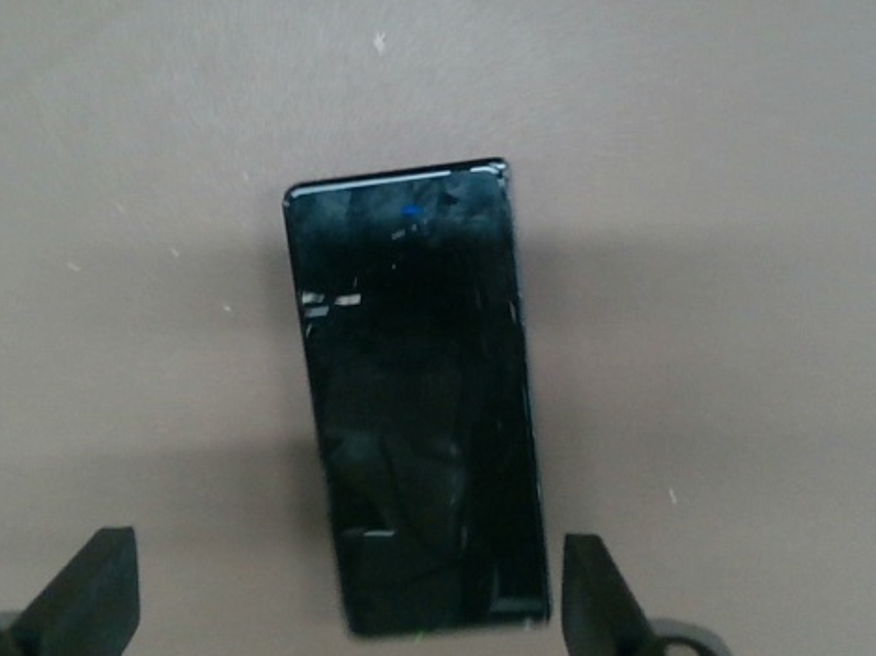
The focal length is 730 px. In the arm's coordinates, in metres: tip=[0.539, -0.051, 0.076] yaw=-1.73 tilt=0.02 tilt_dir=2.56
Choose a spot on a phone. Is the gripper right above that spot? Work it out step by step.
Phone: pixel (406, 279)
Where the gripper would land: (369, 448)
Gap right in the picture ≈ 0.012 m
Gap up in the picture ≈ 0.055 m
Picture right, in the arm's axes = (cos(yaw), sin(yaw)) = (cos(-1.73), sin(-1.73)) = (-0.159, -0.987)
Picture up, in the arm's axes = (-sin(yaw), cos(yaw)) = (0.987, -0.159)
Move = gap right · picture right + gap up · picture up = 0.012 · (-0.159, -0.987) + 0.055 · (0.987, -0.159) = (0.052, -0.021) m
Goal = tip + move = (0.539, -0.051) + (0.052, -0.021) = (0.591, -0.072) m
Length of the move = √(0.052² + (-0.021)²) = 0.056 m
Lined up (within 0.02 m)? 0.056 ≥ 0.02, so no
